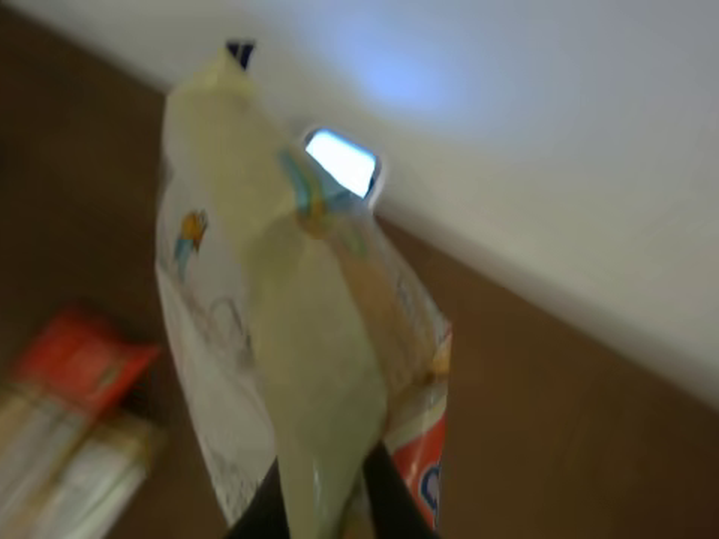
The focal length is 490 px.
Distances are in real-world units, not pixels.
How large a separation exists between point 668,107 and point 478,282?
0.23 metres

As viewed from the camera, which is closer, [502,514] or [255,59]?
[502,514]

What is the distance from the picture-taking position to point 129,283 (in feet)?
1.39

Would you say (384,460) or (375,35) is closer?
(384,460)

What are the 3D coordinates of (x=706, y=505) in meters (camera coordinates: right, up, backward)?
(0.320, -0.218, -0.465)

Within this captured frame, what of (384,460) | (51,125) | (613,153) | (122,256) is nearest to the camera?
(384,460)

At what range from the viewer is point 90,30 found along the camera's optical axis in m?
0.54

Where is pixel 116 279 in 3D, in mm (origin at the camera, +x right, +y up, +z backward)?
(-219, -9, -424)

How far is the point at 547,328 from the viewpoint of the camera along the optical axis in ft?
1.69

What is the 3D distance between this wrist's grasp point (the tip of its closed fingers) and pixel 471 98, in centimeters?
36.6

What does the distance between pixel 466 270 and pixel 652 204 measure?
18.1 centimetres

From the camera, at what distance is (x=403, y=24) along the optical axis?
1.239ft

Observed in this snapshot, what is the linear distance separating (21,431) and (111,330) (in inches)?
4.18

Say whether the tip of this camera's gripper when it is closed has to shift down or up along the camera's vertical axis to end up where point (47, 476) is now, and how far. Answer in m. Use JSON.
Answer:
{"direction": "down", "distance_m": 0.105}

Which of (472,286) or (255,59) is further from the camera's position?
(472,286)

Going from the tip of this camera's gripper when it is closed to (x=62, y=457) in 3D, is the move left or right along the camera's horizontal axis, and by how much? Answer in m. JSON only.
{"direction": "left", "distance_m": 0.198}

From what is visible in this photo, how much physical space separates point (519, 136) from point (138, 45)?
419 mm

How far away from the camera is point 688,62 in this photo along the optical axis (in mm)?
317

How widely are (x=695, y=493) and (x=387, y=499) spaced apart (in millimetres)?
539

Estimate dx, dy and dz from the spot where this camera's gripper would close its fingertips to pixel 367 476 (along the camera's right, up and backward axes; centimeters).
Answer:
(0.7, 0.5, 2.5)

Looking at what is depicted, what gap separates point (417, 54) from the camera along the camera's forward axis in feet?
1.29

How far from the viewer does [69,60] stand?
530mm

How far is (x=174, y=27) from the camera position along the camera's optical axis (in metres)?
0.48

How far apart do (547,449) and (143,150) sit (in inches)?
19.46

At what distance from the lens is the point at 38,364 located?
1.128 feet

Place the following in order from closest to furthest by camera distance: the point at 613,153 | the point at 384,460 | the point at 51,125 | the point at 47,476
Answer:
1. the point at 384,460
2. the point at 47,476
3. the point at 613,153
4. the point at 51,125

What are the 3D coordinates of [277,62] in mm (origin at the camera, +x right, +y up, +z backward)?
(-78, 198, -458)
